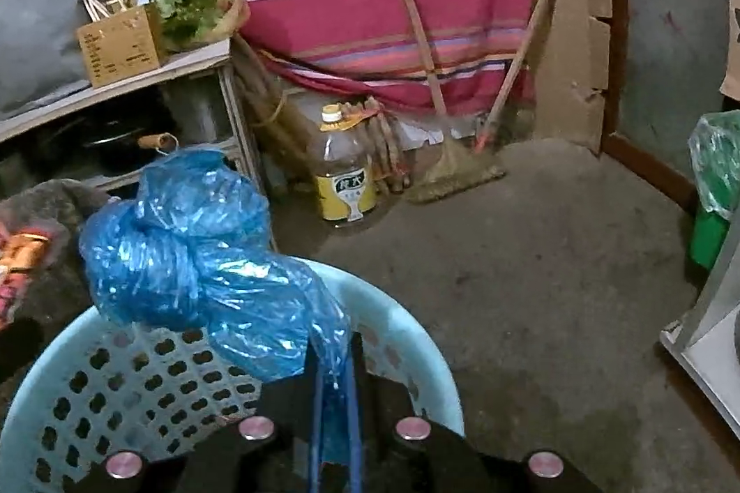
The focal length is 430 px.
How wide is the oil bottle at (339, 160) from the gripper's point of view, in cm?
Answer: 14.4 centimetres
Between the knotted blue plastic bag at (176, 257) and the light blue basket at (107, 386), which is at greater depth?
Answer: the light blue basket
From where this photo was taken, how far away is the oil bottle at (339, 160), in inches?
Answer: 42.1 inches
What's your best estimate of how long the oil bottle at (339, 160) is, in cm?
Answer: 31.5 centimetres
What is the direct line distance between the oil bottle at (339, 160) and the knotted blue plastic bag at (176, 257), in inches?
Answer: 37.8 inches
